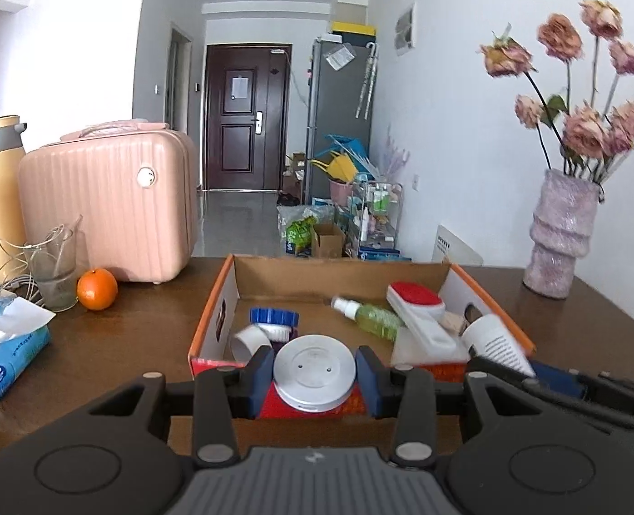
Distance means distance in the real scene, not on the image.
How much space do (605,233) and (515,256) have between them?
0.413 meters

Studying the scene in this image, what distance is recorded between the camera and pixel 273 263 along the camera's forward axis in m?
0.471

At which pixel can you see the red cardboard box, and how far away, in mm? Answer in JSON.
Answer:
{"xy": [211, 331], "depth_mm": 321}

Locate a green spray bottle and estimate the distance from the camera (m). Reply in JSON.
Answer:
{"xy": [370, 315], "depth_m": 0.421}

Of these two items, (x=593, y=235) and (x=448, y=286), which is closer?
(x=448, y=286)

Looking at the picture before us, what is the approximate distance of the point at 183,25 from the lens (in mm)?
2992

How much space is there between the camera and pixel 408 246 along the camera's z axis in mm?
1989

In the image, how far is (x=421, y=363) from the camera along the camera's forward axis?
269 mm

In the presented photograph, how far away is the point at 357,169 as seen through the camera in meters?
2.536

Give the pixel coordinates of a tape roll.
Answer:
[250, 340]

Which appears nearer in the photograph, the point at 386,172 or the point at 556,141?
the point at 556,141

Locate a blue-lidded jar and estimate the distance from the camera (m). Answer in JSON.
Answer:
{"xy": [274, 319], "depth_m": 0.356}

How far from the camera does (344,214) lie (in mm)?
2570

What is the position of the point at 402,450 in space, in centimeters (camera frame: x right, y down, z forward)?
(1.7, 3.9, 5.9)

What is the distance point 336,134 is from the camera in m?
2.928

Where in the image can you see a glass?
[52, 268]

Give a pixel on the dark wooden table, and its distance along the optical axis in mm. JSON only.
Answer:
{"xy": [114, 331], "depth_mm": 383}

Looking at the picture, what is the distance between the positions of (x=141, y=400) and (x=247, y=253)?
2.732 metres

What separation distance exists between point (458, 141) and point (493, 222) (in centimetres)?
46.9

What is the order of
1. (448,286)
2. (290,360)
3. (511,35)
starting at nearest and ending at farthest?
(290,360)
(448,286)
(511,35)

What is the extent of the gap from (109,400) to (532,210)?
113.5 cm

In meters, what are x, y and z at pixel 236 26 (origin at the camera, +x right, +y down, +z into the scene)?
(-1.099, -3.196, 3.798)

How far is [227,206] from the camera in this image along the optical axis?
3.987 meters
